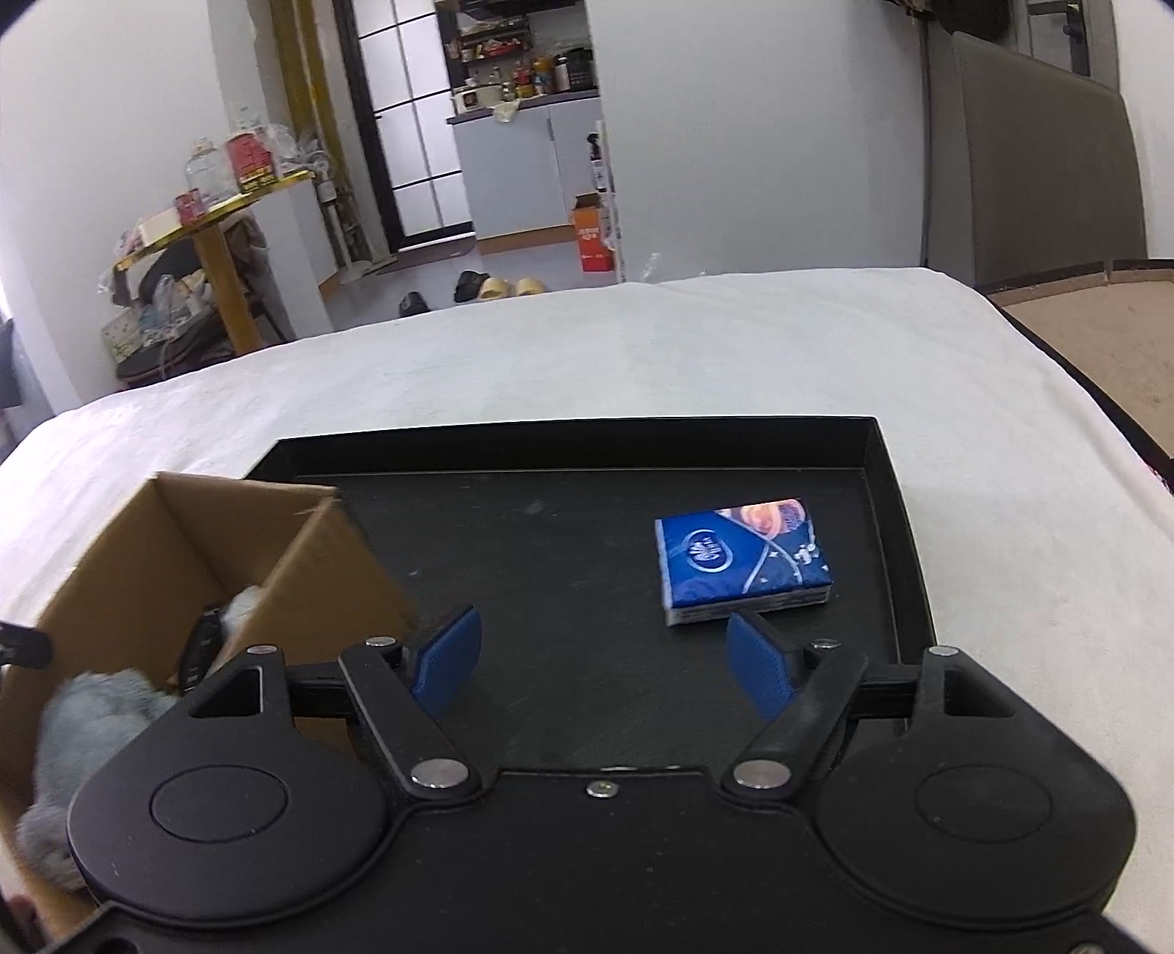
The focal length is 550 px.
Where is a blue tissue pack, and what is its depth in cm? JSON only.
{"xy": [745, 562], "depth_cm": 21.9}
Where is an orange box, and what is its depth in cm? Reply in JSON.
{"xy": [593, 239], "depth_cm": 191.5}
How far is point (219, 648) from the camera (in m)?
0.19
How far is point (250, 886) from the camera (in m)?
0.03
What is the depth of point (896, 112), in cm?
104.5
